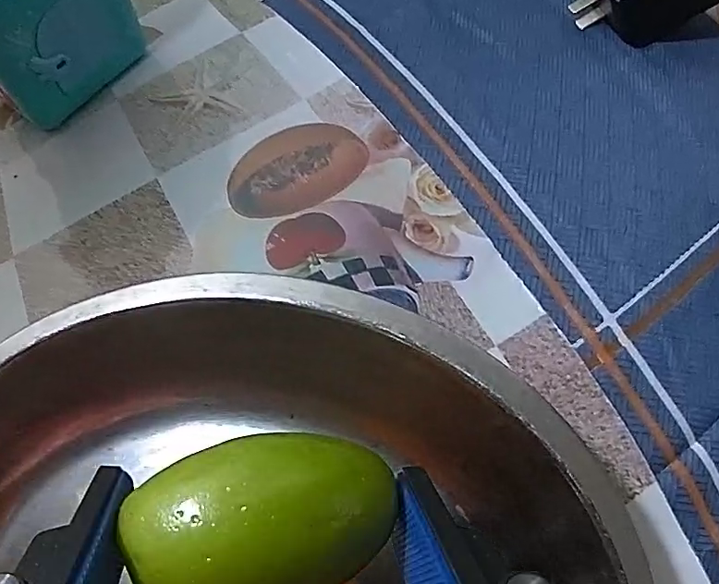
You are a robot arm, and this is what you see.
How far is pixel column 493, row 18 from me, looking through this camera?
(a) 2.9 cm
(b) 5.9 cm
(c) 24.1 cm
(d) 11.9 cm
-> (c) 24.1 cm
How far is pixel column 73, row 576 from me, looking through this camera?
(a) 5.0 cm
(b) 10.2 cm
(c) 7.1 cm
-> (c) 7.1 cm
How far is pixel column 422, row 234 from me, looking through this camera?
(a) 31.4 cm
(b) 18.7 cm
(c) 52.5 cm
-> (b) 18.7 cm
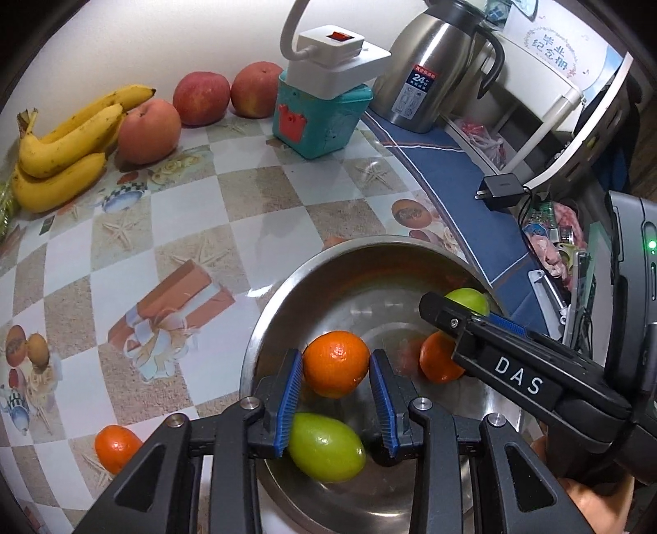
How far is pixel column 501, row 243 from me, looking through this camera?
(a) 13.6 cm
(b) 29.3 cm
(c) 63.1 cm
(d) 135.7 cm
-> (b) 29.3 cm
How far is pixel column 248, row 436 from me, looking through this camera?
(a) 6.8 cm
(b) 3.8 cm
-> (a) 6.8 cm
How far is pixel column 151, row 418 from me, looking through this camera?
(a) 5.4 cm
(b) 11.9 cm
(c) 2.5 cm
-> (b) 11.9 cm
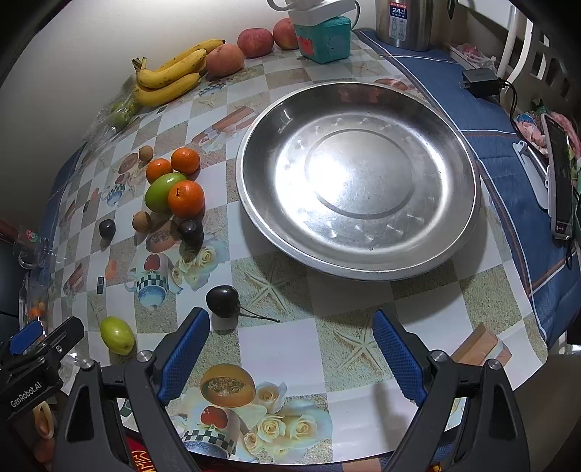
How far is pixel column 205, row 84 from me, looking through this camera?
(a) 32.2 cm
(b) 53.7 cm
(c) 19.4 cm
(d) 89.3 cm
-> (a) 32.2 cm
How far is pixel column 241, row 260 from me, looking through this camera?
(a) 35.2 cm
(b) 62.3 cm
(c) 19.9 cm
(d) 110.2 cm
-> (c) 19.9 cm
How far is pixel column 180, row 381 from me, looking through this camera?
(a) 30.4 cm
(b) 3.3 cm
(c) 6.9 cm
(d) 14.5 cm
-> (c) 6.9 cm
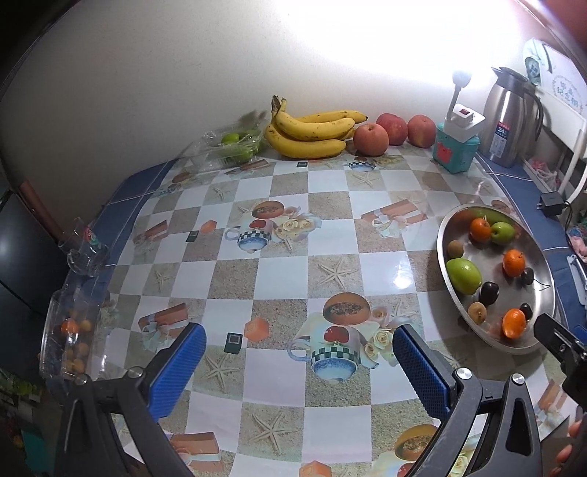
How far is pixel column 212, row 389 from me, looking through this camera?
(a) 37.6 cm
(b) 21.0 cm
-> (b) 21.0 cm
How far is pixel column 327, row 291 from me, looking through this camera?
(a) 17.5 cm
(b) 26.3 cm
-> (b) 26.3 cm
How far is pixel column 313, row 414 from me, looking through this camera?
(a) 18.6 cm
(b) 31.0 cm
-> (a) 18.6 cm
